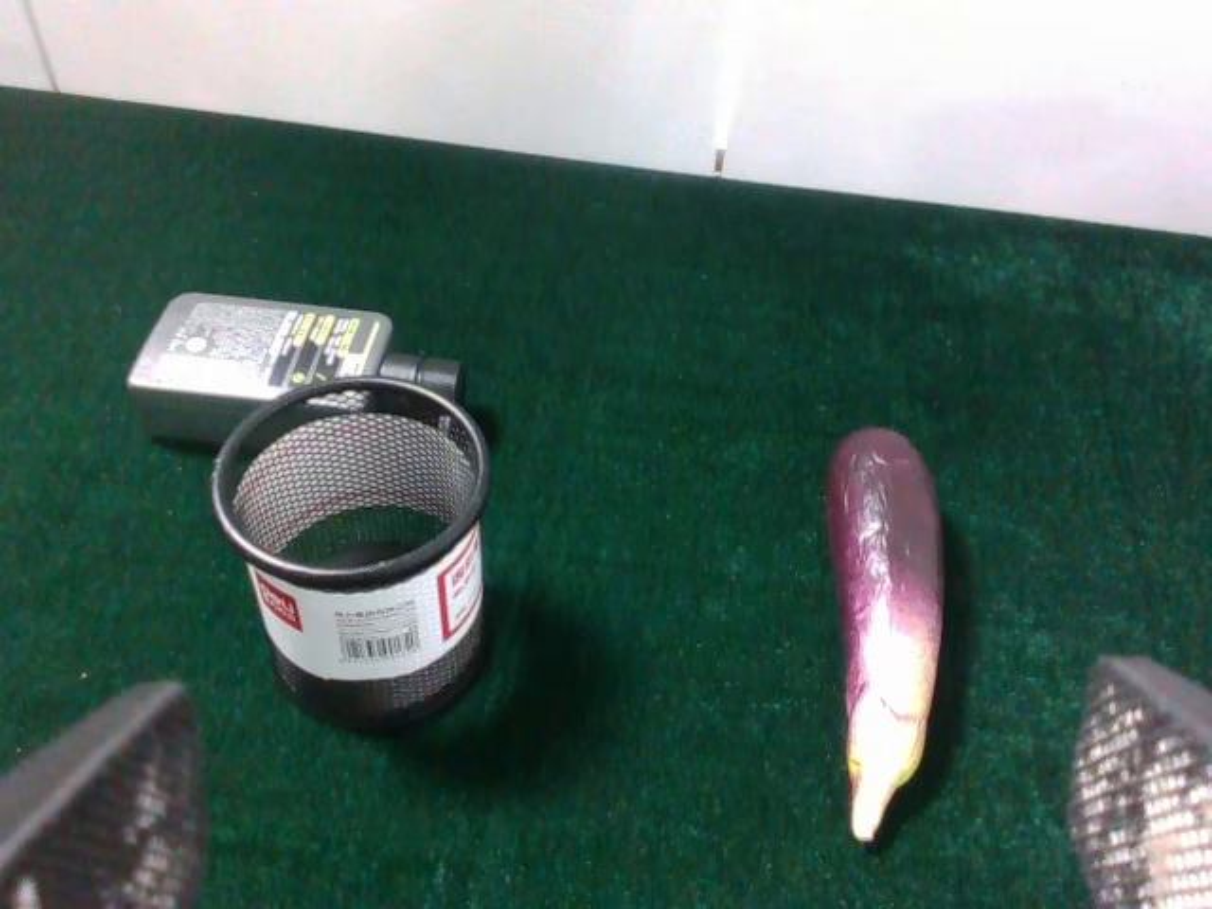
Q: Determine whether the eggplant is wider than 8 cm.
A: no
